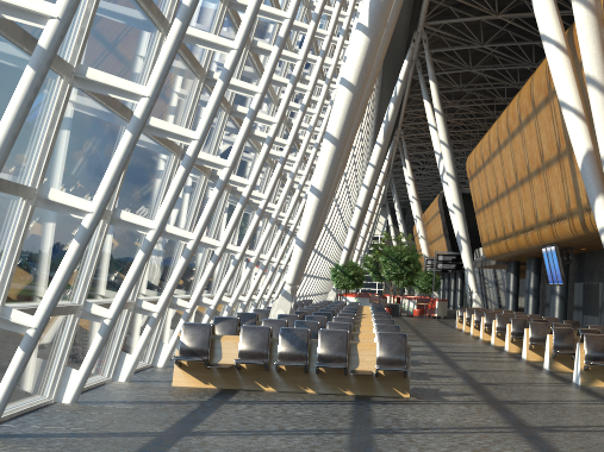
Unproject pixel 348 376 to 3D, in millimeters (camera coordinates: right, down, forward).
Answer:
(641, 2075, 14353)

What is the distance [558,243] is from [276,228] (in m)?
8.71

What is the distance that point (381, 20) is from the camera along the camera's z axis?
832 inches

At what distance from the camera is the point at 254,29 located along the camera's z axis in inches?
694

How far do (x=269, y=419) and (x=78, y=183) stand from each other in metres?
3.20

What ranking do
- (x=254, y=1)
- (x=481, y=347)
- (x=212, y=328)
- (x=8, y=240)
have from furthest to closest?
(x=481, y=347) > (x=212, y=328) > (x=254, y=1) > (x=8, y=240)

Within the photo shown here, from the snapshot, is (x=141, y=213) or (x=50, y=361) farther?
(x=141, y=213)

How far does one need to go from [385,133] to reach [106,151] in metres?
42.7

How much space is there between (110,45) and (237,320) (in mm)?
7884

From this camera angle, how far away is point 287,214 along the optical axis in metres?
25.5

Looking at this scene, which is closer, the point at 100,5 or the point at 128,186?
the point at 100,5

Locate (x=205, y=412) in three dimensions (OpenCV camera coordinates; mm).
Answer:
(-1072, 2084, 11729)

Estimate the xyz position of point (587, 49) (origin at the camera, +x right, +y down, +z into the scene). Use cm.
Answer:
(574, -355, 2092)

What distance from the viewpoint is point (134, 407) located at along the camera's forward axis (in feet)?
39.0

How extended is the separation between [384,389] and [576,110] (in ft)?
38.8

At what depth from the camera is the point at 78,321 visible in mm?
12080

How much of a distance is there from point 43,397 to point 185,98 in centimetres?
462

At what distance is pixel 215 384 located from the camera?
47.2 ft

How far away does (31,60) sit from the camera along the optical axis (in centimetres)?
669

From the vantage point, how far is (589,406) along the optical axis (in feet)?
46.1

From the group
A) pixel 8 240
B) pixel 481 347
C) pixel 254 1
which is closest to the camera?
pixel 8 240

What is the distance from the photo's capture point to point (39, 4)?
676cm

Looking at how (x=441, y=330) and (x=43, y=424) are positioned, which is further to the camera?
(x=441, y=330)
